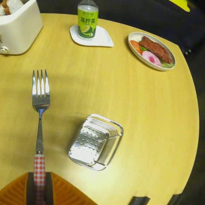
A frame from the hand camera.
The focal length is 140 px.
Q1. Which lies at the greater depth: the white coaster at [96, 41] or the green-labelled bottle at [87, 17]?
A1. white coaster

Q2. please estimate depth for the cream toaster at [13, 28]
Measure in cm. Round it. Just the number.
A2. 29

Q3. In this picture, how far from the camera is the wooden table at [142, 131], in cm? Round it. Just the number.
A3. 37

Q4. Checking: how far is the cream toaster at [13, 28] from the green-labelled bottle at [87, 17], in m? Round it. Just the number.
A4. 0.21

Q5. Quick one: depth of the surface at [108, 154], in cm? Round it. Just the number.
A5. 32

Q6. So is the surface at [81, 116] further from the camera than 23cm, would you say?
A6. Yes.

